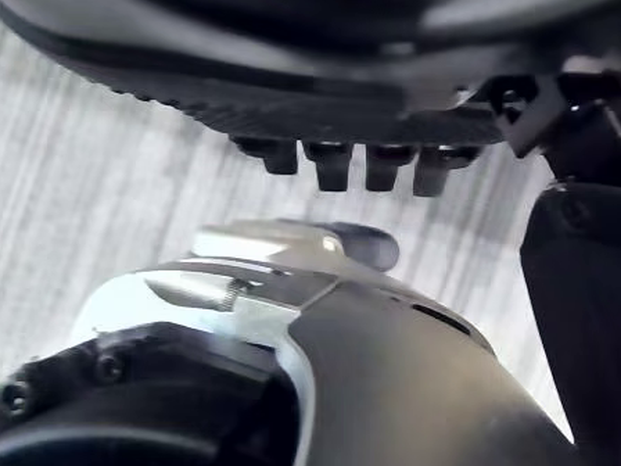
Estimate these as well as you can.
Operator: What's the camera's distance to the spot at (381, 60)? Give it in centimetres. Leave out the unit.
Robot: 5.1
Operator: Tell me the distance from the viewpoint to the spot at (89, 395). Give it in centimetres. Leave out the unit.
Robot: 7.2
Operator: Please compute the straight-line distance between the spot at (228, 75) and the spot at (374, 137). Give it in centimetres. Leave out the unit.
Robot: 3.6
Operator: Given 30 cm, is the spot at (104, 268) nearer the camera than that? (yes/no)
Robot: no
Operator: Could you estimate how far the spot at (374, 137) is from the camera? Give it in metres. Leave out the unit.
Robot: 0.085
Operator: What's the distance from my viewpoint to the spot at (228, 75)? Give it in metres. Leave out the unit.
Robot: 0.058
